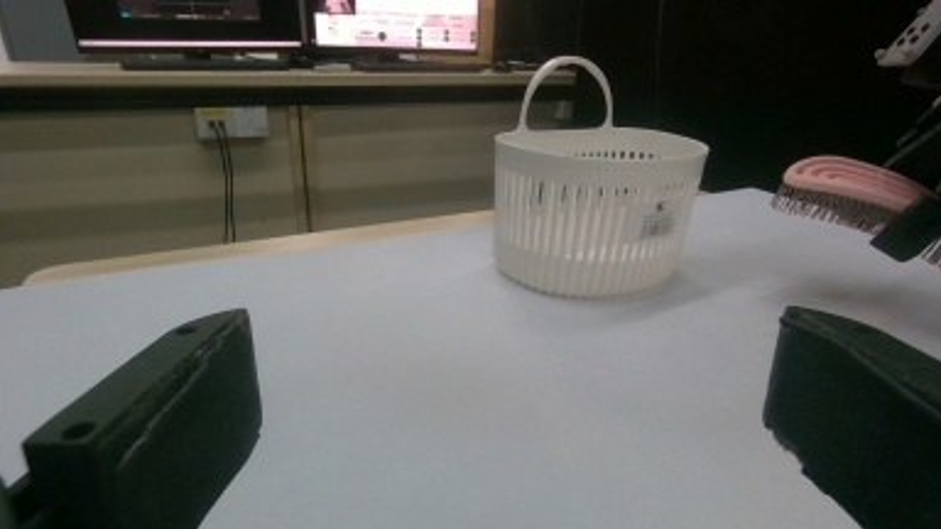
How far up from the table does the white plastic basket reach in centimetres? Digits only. 10.0
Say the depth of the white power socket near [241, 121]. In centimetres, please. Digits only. 132.4
